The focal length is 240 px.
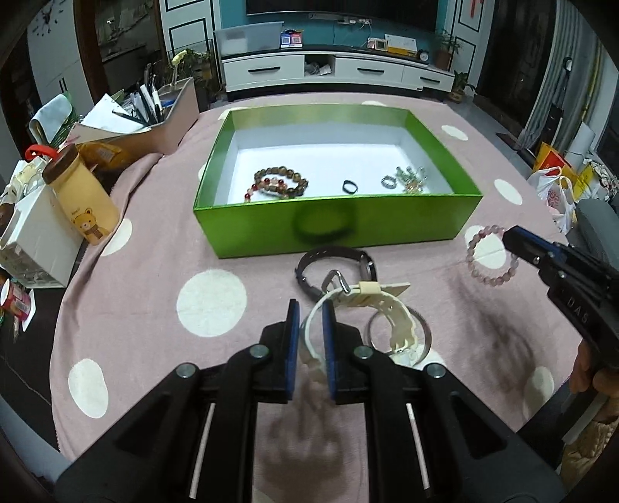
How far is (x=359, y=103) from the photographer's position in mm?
477

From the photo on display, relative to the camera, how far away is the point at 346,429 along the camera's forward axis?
0.143 metres

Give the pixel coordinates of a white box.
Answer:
(35, 240)

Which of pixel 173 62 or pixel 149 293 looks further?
pixel 173 62

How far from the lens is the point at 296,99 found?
46.2cm

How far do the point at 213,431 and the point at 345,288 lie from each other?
9.2cm

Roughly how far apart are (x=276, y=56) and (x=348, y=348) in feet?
6.076

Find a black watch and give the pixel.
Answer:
[341,267]

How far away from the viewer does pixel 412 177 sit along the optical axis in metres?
0.299

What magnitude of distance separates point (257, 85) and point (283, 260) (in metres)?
1.764

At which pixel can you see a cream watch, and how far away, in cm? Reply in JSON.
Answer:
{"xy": [391, 310], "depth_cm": 13.2}

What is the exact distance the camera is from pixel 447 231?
23.4 centimetres

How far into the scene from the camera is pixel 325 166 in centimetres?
31.7

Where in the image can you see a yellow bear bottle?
(83, 201)

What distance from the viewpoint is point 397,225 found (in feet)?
0.707

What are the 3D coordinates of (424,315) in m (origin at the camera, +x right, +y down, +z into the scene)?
(0.108, 0.066, 0.198)

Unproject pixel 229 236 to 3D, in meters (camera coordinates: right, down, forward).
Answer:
(-0.071, -0.007, 0.204)

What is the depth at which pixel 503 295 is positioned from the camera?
0.671ft

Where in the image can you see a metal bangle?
(420, 333)

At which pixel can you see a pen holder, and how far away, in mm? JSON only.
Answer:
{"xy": [163, 112], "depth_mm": 327}

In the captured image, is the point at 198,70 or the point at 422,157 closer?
the point at 422,157

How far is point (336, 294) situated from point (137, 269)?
23.3 centimetres

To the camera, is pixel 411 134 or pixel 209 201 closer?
pixel 209 201
